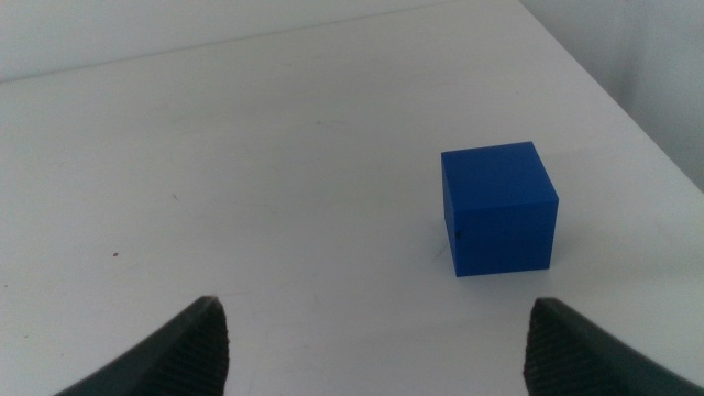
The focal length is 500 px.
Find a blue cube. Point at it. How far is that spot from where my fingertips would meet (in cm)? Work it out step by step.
Where the fingertips would meet: at (379, 330), depth ≈ 11.9 cm
Blue cube: at (497, 207), depth ≈ 24.4 cm
Ahead = object depth − fingertip depth = 24.4 − 11.9 = 12.5 cm
Right of the fingertips ≈ 6.5 cm
Down from the fingertips ≈ -2.7 cm
Total distance = √(ahead² + right² + down²) = √(12.5² + 6.5² + (-2.7)²) = 14.3 cm
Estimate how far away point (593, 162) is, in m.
0.334
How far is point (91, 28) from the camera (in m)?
0.591
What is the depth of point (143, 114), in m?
0.489
